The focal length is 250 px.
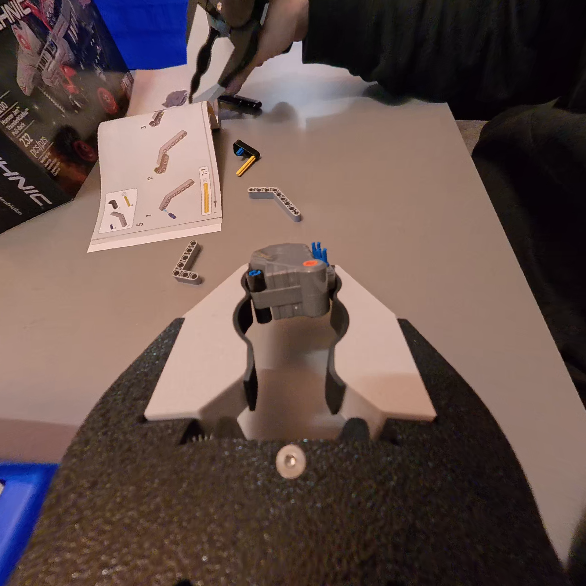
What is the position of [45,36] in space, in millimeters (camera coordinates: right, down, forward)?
(-248, -257, 247)

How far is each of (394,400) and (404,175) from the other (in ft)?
0.825

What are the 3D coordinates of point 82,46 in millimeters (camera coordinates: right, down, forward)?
(-249, -292, 291)

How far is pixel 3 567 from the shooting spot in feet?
0.286

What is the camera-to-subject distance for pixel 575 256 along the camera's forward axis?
17.7 cm

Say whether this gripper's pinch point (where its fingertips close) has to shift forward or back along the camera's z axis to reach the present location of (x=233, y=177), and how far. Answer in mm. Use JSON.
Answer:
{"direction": "forward", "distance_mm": 117}

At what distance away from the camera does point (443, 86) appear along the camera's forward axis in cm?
29.8

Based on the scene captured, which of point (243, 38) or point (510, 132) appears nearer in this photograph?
point (510, 132)

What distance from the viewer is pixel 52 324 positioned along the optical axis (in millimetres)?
193

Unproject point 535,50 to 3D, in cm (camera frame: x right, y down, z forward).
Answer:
(25.8, -25.8, 26.2)

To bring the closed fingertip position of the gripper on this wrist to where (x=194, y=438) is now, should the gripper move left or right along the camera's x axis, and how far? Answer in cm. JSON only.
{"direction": "left", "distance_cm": 2.5}

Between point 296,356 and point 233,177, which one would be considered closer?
point 296,356

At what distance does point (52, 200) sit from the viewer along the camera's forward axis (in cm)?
25.8

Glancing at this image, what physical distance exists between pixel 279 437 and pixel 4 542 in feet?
0.365

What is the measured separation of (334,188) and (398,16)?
0.199m

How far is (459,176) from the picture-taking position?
24.3 centimetres

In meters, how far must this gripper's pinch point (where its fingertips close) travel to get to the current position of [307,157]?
0.187

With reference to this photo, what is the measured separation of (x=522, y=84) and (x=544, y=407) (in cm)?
35.9

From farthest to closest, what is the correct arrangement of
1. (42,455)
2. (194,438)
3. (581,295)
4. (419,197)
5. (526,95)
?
(526,95), (419,197), (581,295), (42,455), (194,438)

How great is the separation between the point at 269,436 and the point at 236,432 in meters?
0.101

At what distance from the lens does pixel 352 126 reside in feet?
0.992

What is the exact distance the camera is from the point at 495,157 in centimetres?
25.0

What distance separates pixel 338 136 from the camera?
29.4 centimetres

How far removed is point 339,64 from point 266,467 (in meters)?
0.413

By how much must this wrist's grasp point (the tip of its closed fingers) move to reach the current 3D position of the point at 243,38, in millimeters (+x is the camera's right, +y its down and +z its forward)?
(-52, -254, 107)

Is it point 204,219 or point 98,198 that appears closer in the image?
point 204,219

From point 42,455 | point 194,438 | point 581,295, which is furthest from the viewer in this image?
point 581,295
